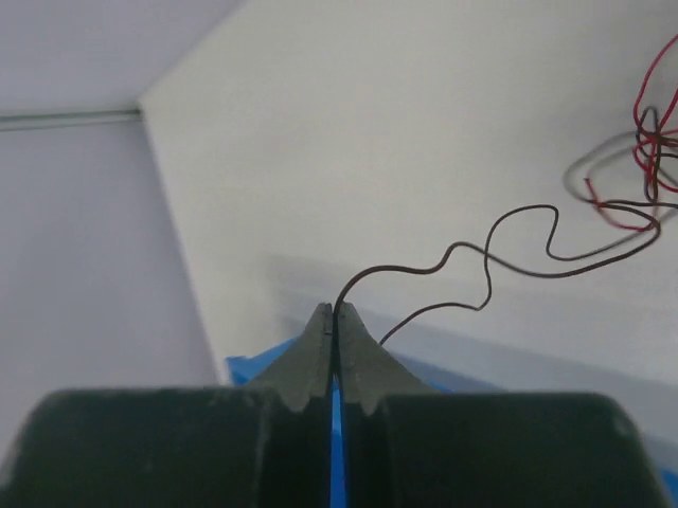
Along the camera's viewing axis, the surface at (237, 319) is 74 centimetres out.
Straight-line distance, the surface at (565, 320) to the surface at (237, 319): 56 centimetres.
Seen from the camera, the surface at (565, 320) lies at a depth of 31 centimetres.
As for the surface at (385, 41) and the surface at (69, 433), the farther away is the surface at (385, 41).
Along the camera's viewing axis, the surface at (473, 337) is 37 centimetres out.
